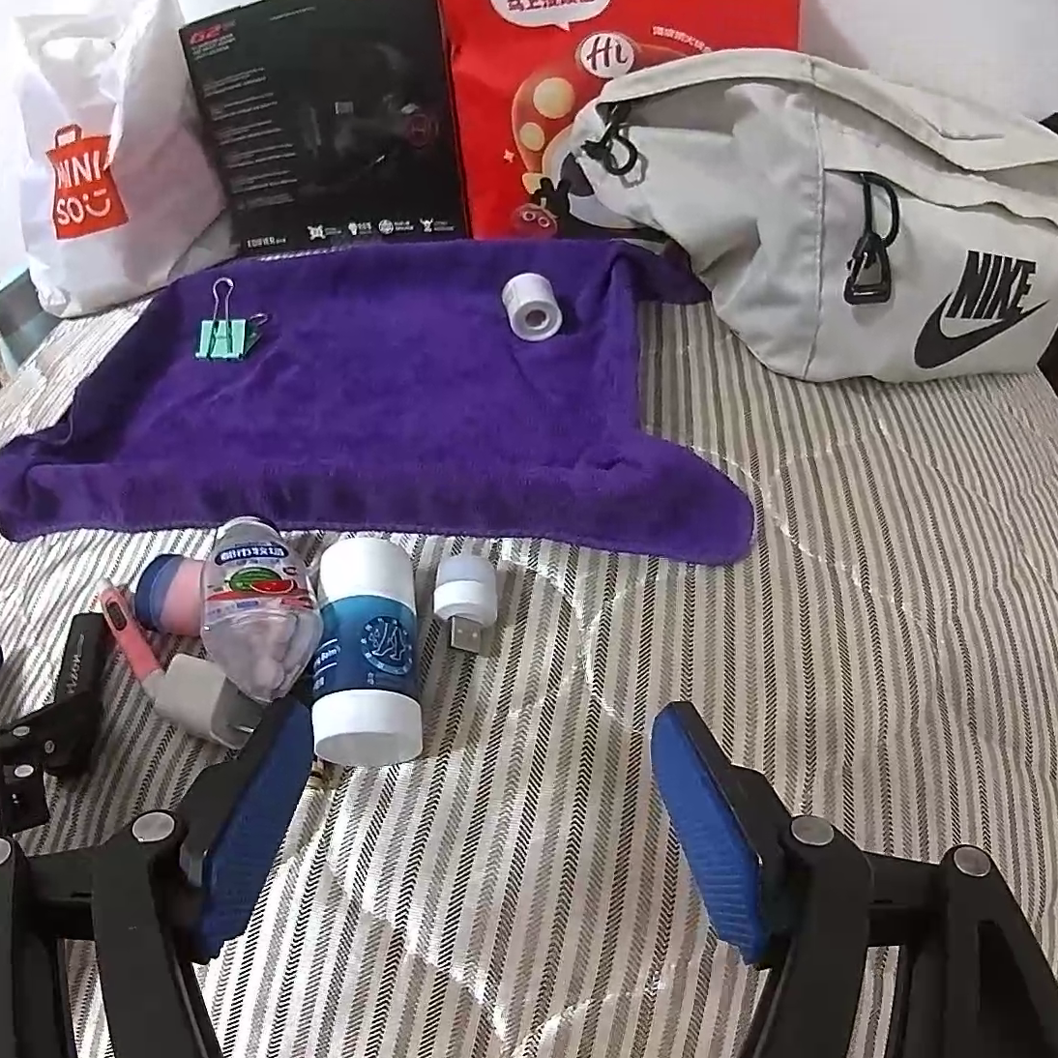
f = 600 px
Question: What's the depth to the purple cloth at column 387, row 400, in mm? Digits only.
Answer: 301

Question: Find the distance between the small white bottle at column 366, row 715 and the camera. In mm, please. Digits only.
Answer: 172

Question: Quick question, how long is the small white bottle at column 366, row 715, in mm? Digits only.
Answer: 79

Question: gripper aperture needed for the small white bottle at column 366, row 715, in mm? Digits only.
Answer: 32

